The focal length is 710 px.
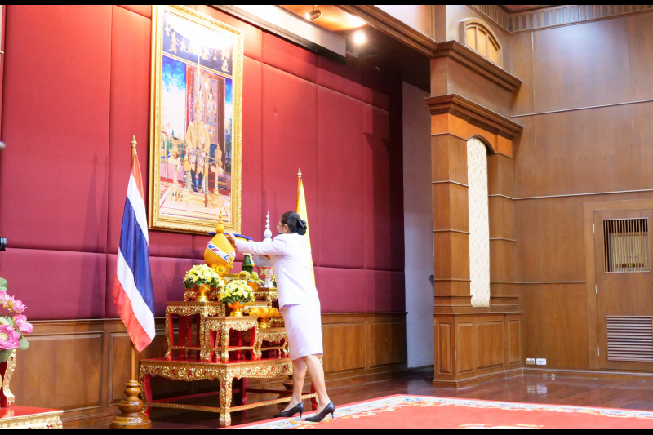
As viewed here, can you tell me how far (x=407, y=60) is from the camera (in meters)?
8.30

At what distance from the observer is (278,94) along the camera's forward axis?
22.7 feet

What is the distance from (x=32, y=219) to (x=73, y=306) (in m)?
0.66

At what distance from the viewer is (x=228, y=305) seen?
5.07m

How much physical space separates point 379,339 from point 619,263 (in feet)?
9.80

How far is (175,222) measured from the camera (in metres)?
5.62

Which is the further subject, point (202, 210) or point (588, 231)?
point (588, 231)

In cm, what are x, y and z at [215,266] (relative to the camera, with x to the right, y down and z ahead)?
(-84, 37, 537)

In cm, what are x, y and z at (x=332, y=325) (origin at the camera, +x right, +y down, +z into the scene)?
(6, 111, 734)

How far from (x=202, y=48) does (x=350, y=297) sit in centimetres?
313

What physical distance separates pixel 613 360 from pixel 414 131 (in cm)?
370

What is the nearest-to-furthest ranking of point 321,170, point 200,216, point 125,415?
point 125,415 < point 200,216 < point 321,170

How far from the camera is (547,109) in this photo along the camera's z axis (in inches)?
354

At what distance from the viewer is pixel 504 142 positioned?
29.5 feet

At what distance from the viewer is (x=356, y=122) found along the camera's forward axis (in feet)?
26.3

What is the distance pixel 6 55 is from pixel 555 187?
656cm

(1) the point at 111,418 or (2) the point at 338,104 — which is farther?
(2) the point at 338,104

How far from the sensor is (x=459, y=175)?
790 cm

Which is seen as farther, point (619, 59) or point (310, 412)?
point (619, 59)

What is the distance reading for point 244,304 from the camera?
520 cm

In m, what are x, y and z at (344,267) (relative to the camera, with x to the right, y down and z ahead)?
(0.19, 0.54, 7.65)

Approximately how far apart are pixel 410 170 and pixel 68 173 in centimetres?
519

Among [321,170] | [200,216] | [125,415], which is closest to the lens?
[125,415]
